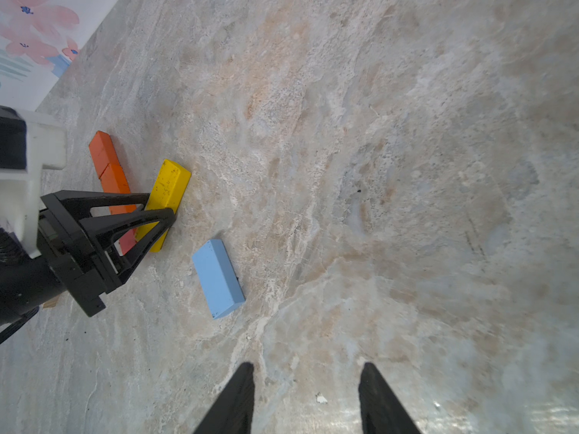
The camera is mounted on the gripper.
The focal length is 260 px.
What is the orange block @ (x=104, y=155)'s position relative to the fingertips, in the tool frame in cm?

27.1 centimetres left, 1.8 centimetres up, 27.8 centimetres forward.

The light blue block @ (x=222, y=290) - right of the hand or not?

No.

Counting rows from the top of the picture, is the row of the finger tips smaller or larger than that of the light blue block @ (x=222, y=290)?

Larger.

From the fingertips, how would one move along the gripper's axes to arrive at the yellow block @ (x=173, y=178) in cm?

14.3 centimetres left, 1.3 centimetres up, 19.8 centimetres forward.

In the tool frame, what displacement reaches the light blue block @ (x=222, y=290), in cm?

7.7 centimetres left, 5.5 centimetres down, 11.5 centimetres forward.

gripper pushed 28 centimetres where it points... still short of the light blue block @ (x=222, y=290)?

No.

